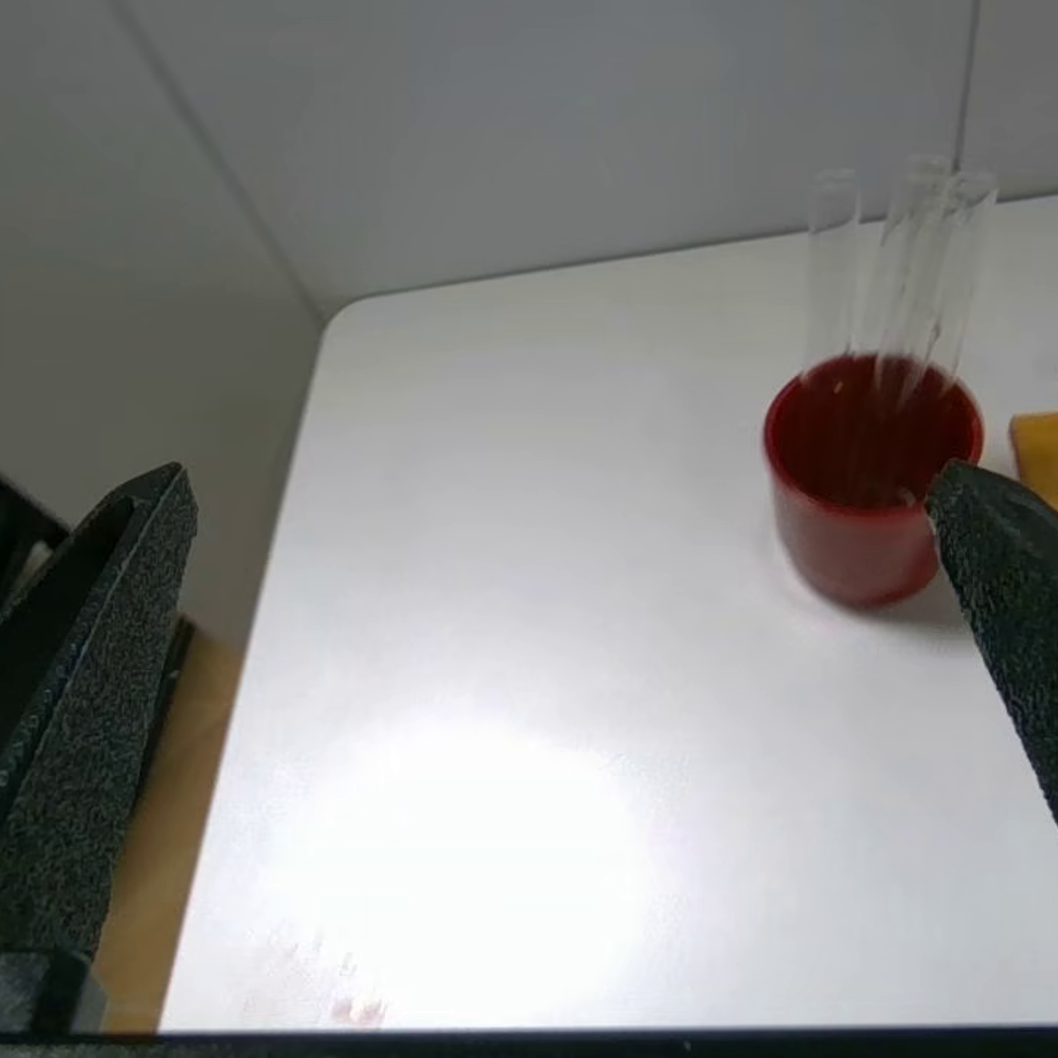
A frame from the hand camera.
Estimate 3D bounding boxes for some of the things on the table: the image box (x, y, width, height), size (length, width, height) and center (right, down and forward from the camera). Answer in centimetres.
- red cup: [763, 356, 220, 252], [8.8, 7.6, 9.3], [14.5, -1.4, 41.7] cm

